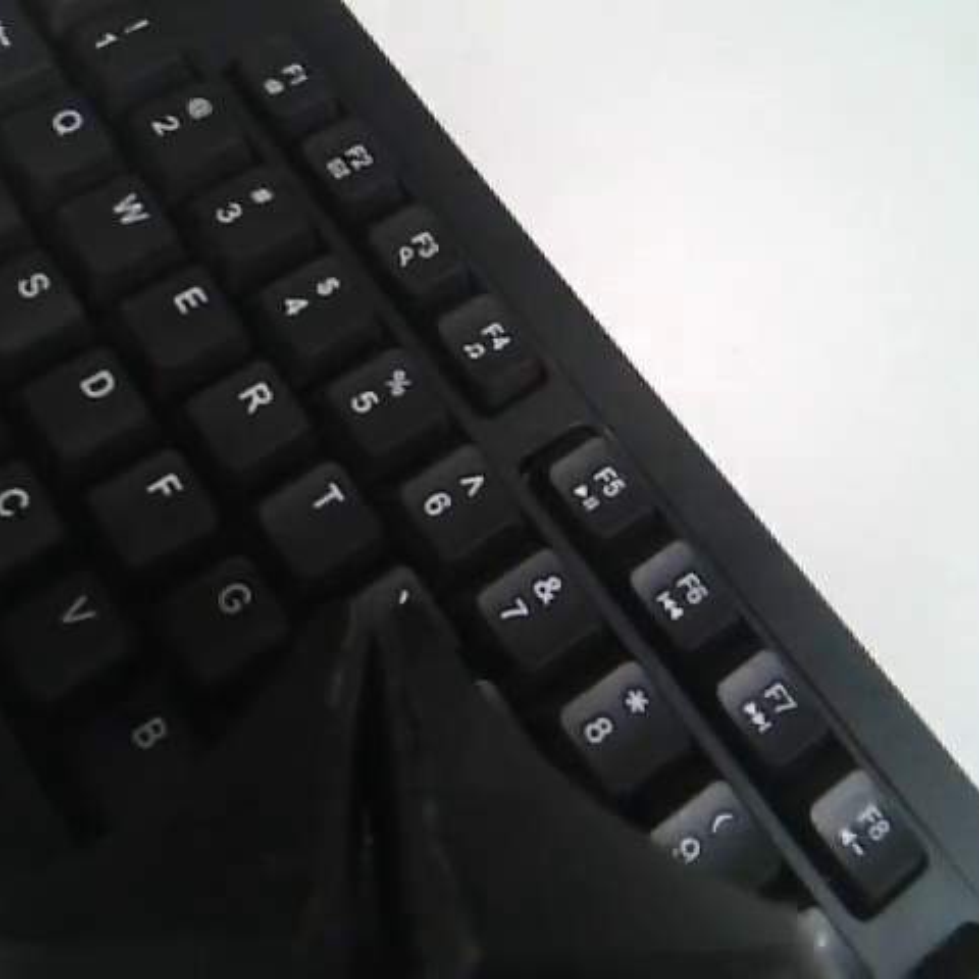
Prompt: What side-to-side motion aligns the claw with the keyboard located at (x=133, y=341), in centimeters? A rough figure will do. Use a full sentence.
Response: Seen from the wrist camera, the keyboard located at (x=133, y=341) is offset from the fingertips by 3 centimeters left.

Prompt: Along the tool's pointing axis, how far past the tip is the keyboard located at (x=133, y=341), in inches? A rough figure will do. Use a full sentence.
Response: The along-axis distance from the fingertips to the keyboard located at (x=133, y=341) works out to 2 inches.

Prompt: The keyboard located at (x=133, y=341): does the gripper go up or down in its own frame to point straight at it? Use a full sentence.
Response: For pointing at the keyboard located at (x=133, y=341), the required vertical shift in the gripper's own frame is up.

